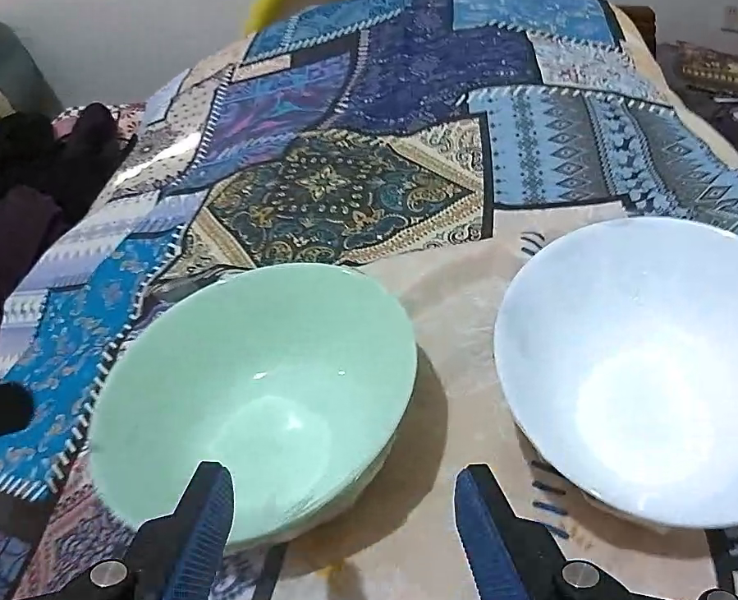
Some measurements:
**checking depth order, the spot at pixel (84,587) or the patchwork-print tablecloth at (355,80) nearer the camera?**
The spot at pixel (84,587).

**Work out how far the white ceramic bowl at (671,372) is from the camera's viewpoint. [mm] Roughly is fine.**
Around 201 mm.

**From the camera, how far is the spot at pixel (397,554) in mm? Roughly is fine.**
Around 170 mm.

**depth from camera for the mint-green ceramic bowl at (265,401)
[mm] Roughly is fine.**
Around 247 mm.

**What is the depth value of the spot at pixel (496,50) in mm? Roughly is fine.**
Around 452 mm.

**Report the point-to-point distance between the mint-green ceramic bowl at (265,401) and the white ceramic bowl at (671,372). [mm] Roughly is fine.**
Around 197 mm.

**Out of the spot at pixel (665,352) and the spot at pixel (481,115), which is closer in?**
The spot at pixel (665,352).

